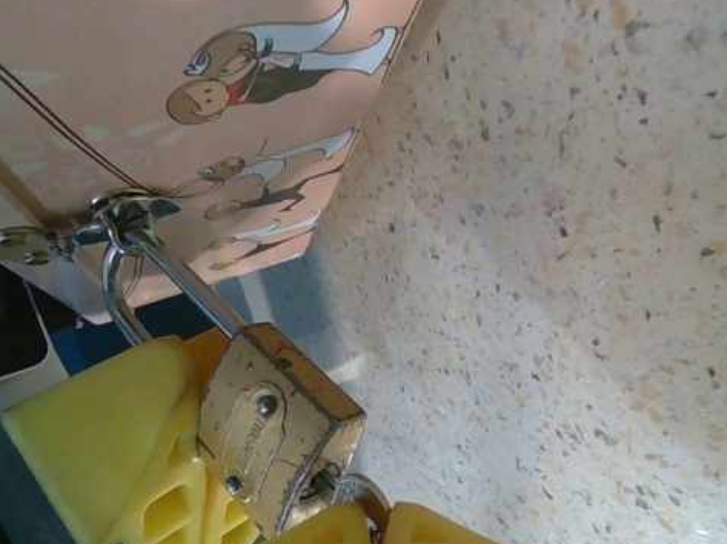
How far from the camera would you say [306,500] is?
0.097 metres

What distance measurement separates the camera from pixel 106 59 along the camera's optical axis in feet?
0.298

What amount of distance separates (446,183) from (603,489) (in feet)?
0.257

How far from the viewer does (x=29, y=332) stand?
0.176 meters

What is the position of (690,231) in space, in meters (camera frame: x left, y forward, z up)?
(-0.048, 0.088, 0.006)

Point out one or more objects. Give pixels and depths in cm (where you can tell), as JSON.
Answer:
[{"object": "small metal hasp", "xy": [45, 237], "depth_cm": 12.8}, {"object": "shackle", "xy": [175, 281]}, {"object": "key", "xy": [355, 490], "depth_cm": 9.2}, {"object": "speckled table", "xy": [644, 248], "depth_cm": 9.7}, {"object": "padlock", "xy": [272, 421], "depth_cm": 9.7}, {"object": "pink tin", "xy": [106, 79], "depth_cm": 9.5}]

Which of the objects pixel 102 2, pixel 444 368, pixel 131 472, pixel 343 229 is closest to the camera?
pixel 102 2

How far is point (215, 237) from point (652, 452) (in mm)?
124

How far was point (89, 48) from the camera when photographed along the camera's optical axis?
8.8 cm

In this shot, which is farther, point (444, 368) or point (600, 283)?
point (444, 368)

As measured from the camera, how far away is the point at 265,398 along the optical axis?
0.099 m

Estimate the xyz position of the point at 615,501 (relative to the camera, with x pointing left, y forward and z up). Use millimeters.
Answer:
(-55, 126, -50)

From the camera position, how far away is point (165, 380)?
108 millimetres

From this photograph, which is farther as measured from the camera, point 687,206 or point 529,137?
point 529,137

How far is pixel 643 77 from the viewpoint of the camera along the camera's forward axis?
8.7 cm

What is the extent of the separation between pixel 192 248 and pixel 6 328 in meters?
0.058

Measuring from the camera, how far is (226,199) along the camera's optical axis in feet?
0.499

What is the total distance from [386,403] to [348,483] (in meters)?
0.156
